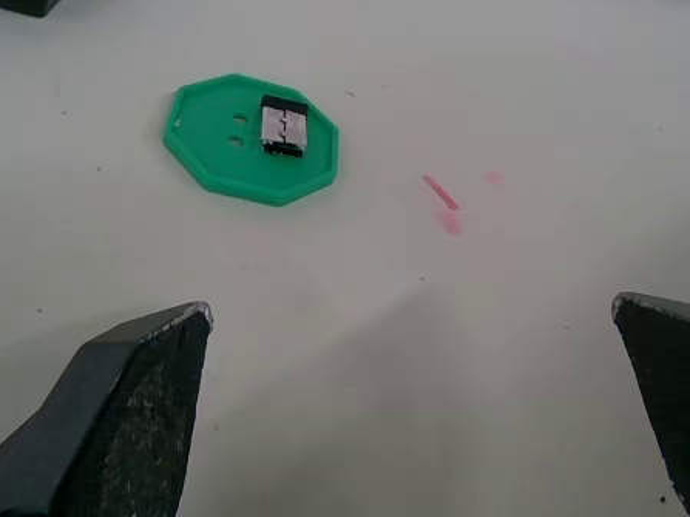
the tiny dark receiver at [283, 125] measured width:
0.5 in
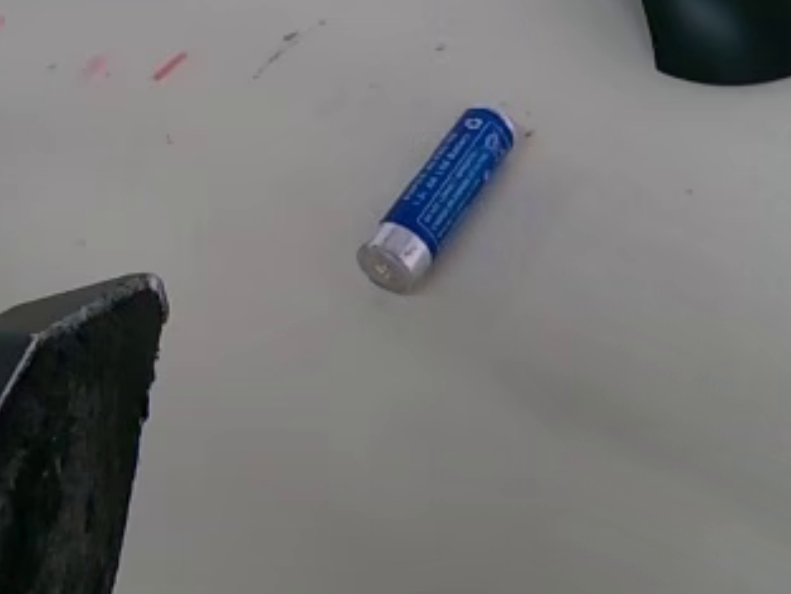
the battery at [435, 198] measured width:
0.5 in
